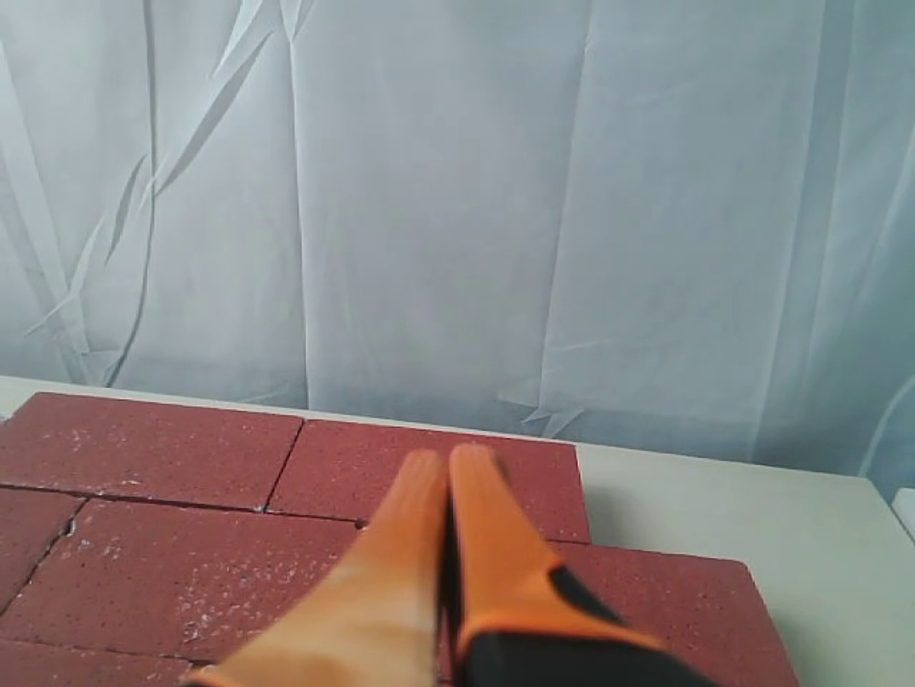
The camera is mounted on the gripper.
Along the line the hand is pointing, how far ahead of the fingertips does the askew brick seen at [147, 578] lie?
About 27 centimeters, forward only.

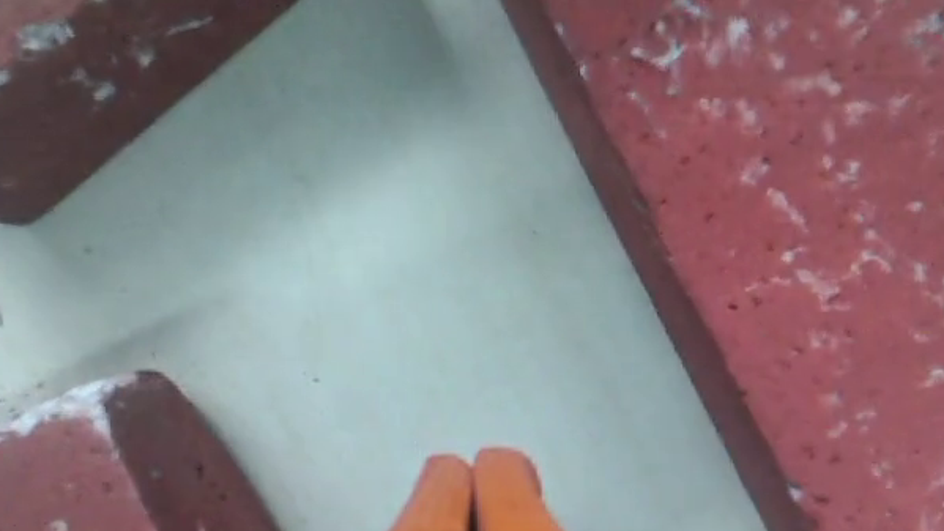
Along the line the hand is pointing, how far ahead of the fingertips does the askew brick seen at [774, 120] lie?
About 4 centimeters, forward only.

